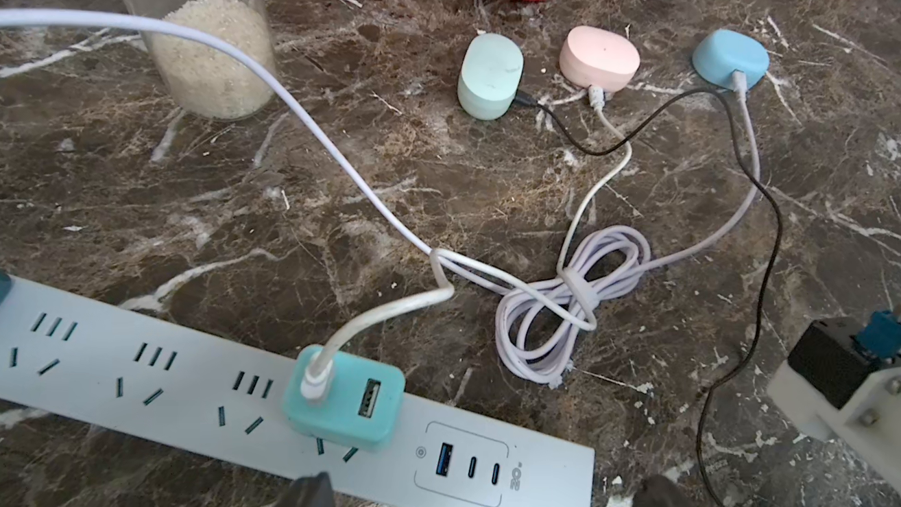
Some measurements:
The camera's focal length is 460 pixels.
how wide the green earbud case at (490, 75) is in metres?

0.040 m

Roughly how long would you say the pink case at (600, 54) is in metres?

0.060 m

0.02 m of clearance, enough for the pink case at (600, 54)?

no

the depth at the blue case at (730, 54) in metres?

0.380 m

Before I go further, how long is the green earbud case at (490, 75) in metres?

0.059 m

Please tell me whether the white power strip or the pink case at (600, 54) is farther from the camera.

the pink case

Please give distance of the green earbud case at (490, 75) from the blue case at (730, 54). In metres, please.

0.215 m

